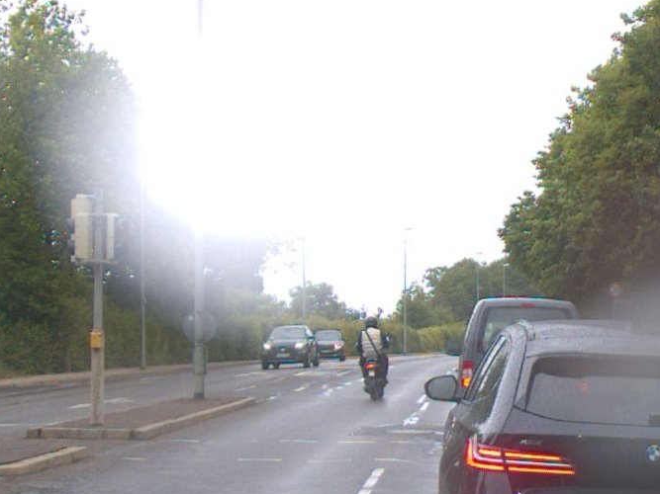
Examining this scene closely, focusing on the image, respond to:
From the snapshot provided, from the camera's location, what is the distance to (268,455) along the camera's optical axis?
17.9 meters

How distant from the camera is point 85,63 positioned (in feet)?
188

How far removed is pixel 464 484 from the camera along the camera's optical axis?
6738mm

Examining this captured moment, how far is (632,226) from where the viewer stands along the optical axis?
44.2 m

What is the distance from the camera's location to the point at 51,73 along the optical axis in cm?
5749

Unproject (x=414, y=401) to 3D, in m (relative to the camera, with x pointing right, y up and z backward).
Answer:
(0.35, -0.62, -6.70)

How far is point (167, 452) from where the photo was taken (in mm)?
18618

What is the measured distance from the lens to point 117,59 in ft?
188

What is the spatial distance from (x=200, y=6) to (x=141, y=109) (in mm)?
30094

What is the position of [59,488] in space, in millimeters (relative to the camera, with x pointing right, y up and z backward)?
(-2545, -2194, -15476)

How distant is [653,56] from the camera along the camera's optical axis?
43.8 m

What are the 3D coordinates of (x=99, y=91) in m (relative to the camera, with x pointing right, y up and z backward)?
(-7.80, 5.05, -55.89)

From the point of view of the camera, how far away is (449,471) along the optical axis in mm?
6671
